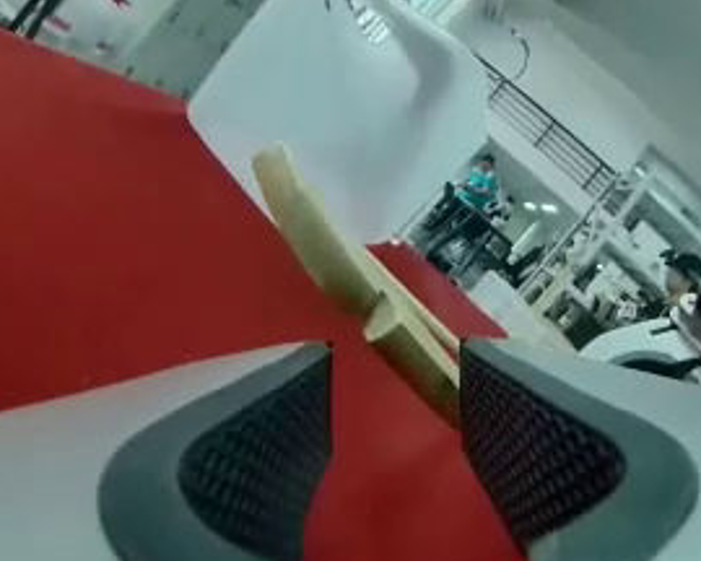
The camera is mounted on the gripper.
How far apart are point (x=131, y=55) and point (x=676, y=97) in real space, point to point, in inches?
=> 162.8 inches
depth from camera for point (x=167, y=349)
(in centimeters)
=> 18.0 centimeters
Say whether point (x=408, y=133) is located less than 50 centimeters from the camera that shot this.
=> yes
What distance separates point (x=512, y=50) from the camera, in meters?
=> 4.370 meters
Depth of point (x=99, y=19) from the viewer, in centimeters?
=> 182.8 centimeters
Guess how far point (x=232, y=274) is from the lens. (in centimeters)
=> 26.4 centimeters
